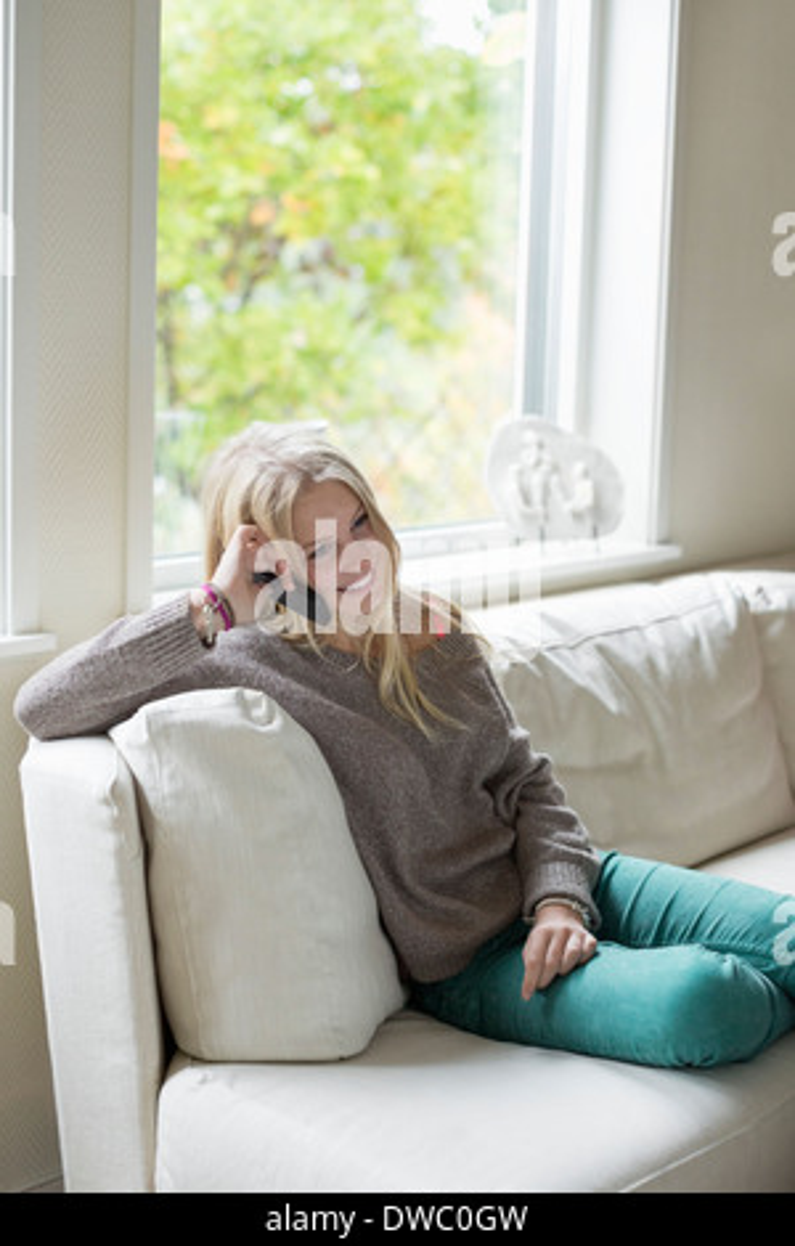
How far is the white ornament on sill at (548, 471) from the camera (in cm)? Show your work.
Opposite edges: (488, 480), (621, 480)
Physical size ≈ 23.9 cm
Size in pixels = 621 − 488 = 133 px
Focal length ≈ 1580 px
Depth = focal length × physical size / size in pixels = 1580 × 23.9 / 133 = 283.9 cm
